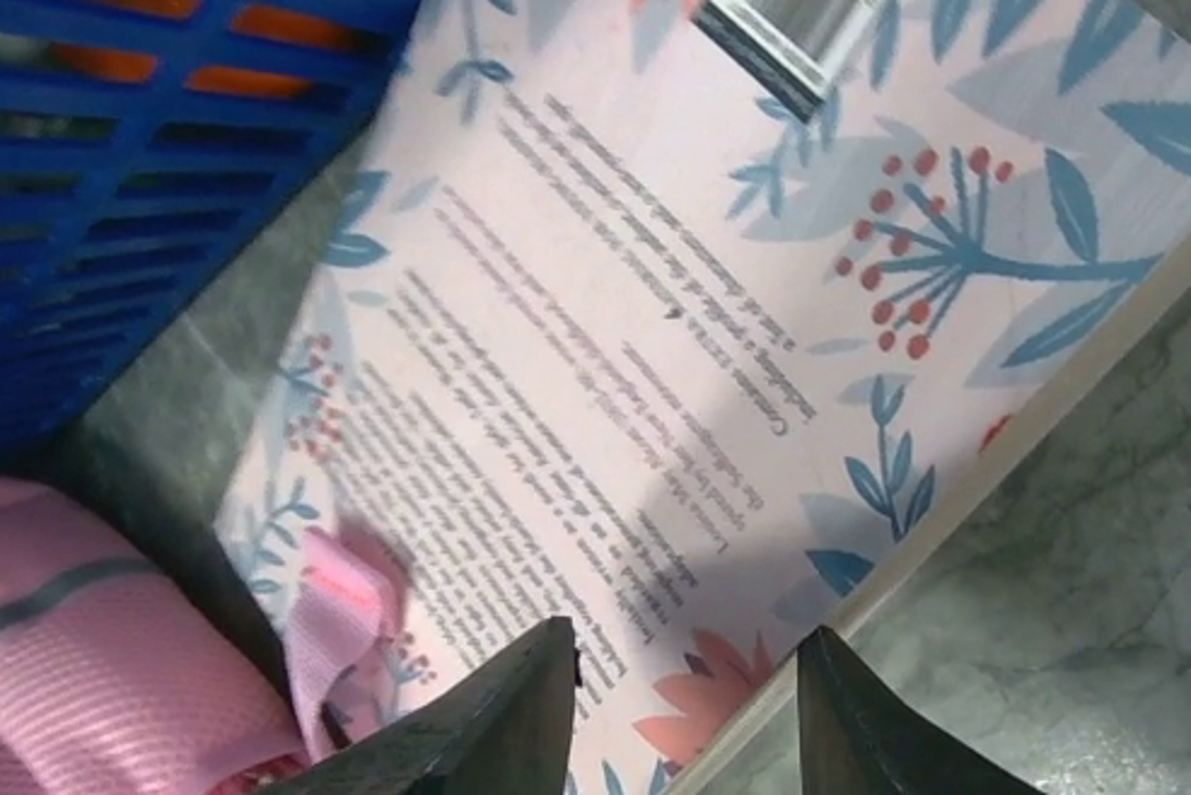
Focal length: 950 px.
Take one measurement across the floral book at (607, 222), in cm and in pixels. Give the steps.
True size ~ 12.8 cm
Opposite edges: (413, 33), (938, 543)
Apparent size = sqrt((938 - 413)**2 + (543 - 33)**2) = 732 px
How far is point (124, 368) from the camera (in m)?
0.28
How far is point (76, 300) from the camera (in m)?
0.21
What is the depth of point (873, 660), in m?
0.17
